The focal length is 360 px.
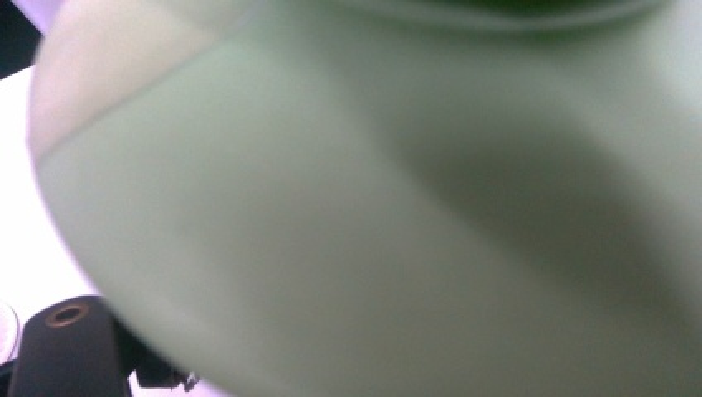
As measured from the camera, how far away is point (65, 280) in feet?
0.695

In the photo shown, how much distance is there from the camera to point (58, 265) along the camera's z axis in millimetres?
216

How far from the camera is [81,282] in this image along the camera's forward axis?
21.1 centimetres
